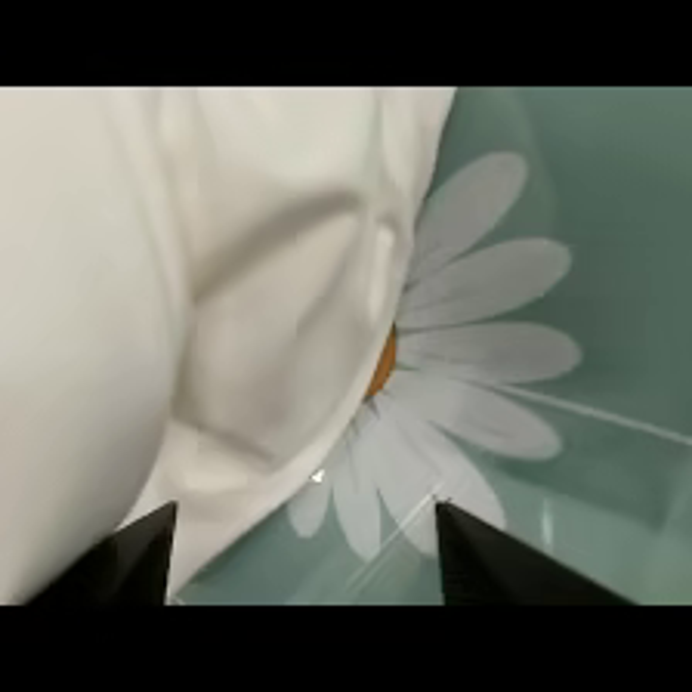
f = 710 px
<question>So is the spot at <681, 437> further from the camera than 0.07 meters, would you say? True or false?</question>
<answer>true</answer>
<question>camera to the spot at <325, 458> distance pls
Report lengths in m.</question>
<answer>The depth is 0.193 meters.</answer>
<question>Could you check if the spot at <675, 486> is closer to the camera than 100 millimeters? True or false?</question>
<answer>false</answer>
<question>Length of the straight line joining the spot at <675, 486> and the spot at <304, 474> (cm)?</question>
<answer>Just about 9.2 centimeters.</answer>
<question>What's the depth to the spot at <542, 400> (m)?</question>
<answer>I'd say 0.151 meters.</answer>
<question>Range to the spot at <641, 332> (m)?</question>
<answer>Somewhere near 0.136 meters.</answer>
